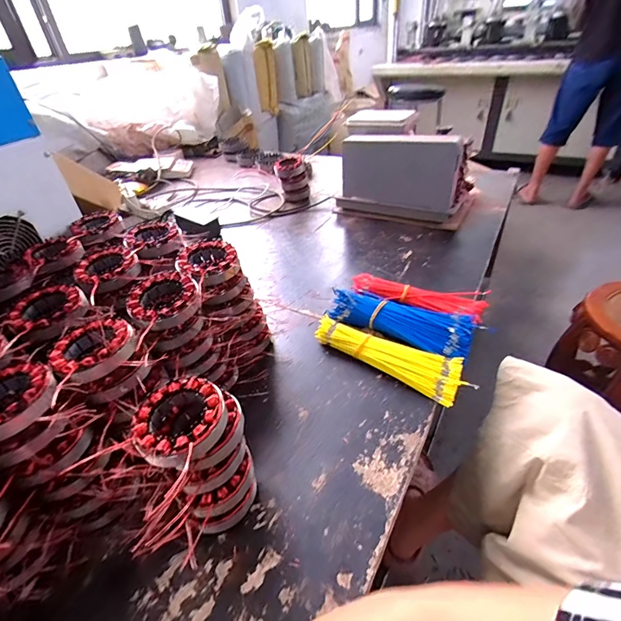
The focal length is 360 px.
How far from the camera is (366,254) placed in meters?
0.84

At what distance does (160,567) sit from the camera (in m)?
0.39

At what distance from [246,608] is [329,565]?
88 mm

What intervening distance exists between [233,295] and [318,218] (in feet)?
1.96

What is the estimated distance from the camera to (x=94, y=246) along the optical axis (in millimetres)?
628

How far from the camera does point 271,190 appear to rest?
118.7 centimetres

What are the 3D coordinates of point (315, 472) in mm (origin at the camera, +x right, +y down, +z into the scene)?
(6, 203, 450)

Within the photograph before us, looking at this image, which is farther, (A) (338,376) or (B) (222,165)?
(B) (222,165)

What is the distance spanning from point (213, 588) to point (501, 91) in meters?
2.81

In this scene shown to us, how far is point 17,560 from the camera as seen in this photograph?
1.129 feet

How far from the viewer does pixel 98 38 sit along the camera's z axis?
2.05 metres

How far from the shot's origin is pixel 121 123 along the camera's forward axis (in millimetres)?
1501

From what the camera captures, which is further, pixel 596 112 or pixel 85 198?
pixel 596 112

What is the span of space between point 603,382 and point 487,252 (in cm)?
65.8

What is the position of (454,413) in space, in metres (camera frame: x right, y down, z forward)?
(0.402, 0.288, 1.008)

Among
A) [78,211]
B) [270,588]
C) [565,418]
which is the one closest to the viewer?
[270,588]

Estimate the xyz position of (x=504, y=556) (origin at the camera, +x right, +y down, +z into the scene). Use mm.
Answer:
(249, 317, 464)

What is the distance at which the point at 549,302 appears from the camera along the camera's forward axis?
4.426 feet

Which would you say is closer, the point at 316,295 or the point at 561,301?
the point at 316,295

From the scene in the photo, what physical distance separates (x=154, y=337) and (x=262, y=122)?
1.95 meters

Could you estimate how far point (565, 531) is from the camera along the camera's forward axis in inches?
15.83

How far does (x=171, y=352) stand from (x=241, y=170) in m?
1.06

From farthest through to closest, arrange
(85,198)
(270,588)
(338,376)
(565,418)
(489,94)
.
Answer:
1. (489,94)
2. (85,198)
3. (338,376)
4. (565,418)
5. (270,588)
